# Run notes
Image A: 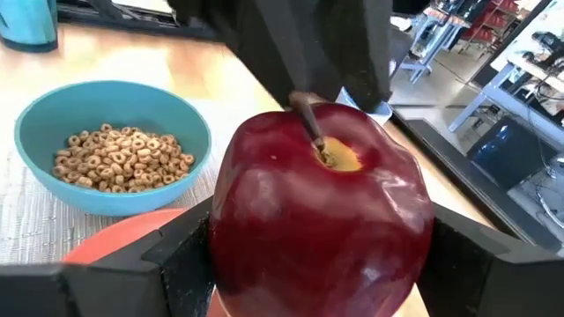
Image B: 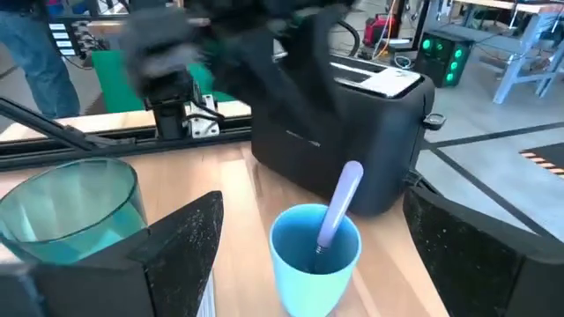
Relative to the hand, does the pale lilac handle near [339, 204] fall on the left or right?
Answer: right
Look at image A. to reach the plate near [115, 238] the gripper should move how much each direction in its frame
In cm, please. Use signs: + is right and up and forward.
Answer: (-14.9, -9.1, 10.2)
